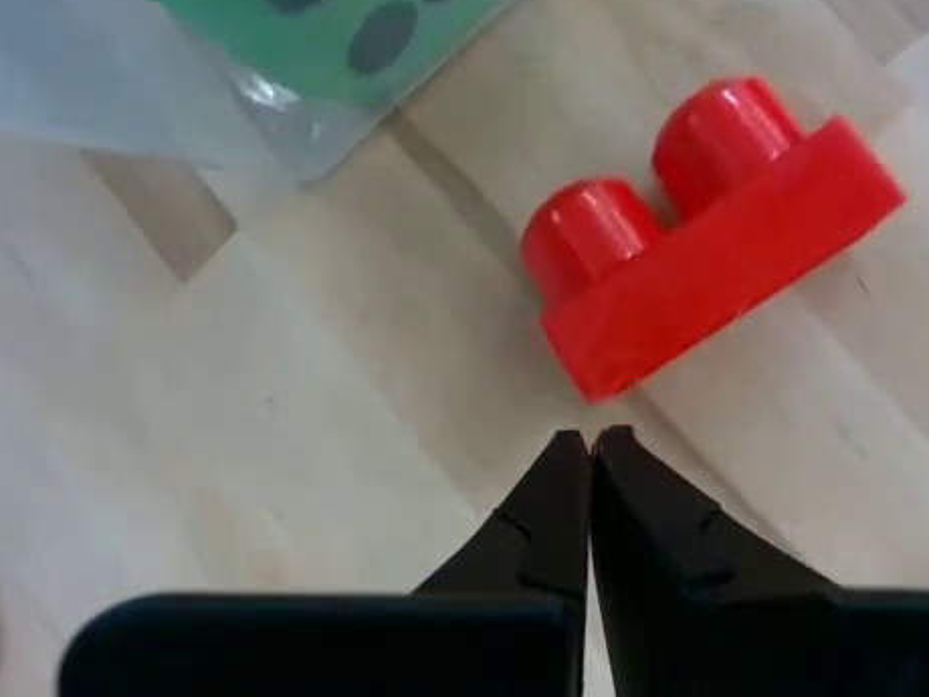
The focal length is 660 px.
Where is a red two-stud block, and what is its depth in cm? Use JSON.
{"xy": [782, 192], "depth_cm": 11.1}
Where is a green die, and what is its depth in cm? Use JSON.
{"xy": [342, 31], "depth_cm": 11.4}
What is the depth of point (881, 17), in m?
0.135
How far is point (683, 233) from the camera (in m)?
0.115
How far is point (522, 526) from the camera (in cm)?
7.1
